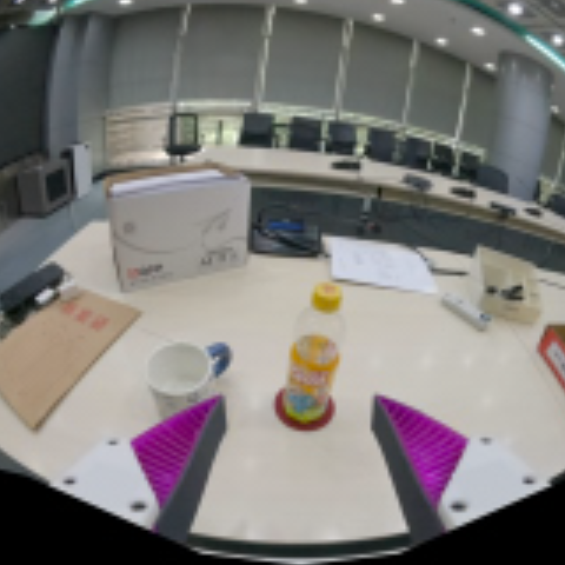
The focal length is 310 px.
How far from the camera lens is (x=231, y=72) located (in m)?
4.05

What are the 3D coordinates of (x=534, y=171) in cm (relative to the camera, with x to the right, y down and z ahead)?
(369.2, -167.4, 315.0)

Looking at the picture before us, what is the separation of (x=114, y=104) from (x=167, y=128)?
113.9 centimetres

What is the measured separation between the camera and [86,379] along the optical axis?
0.42 metres

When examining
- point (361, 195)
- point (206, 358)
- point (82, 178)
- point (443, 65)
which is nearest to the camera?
point (206, 358)

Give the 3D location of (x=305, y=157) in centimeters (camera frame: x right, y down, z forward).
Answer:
(17.6, -101.5, 235.3)

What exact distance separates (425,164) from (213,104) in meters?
4.01

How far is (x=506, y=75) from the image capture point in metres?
2.79

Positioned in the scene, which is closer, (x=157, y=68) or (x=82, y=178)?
(x=82, y=178)

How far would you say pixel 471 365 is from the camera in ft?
1.69

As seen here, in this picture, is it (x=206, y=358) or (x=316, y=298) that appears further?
(x=206, y=358)

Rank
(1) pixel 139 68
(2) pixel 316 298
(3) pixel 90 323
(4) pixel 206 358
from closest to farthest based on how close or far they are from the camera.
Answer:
(2) pixel 316 298
(4) pixel 206 358
(3) pixel 90 323
(1) pixel 139 68

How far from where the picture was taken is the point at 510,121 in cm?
307.2

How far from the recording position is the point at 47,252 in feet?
7.45

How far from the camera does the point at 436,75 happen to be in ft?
14.16

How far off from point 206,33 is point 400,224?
4320 mm

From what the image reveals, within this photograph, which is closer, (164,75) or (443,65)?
(164,75)

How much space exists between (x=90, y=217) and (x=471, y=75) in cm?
704.2

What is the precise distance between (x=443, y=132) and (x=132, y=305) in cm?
638.6

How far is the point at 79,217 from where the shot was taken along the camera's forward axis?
2.93 m

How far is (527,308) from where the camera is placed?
0.62m

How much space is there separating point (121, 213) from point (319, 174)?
59.04 inches

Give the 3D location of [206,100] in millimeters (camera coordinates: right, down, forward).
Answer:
(-1268, -2934, 4263)
